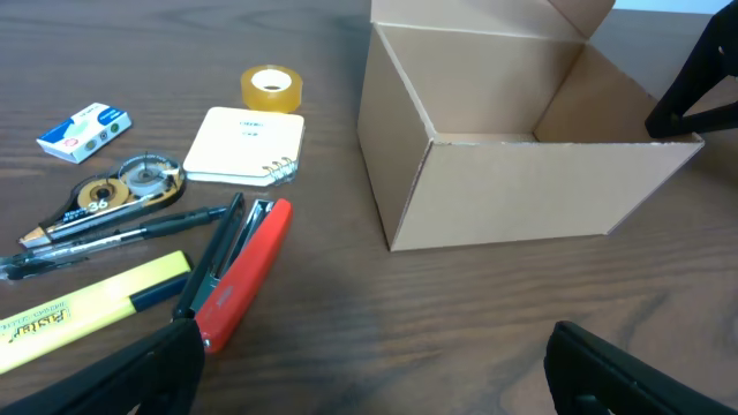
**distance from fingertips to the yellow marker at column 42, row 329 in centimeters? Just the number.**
18.9

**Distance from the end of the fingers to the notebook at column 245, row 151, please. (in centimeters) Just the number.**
22.8

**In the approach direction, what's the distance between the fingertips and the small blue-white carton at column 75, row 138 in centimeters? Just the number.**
18.9

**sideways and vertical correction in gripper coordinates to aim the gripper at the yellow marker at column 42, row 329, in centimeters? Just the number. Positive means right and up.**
[-16.4, -6.4]

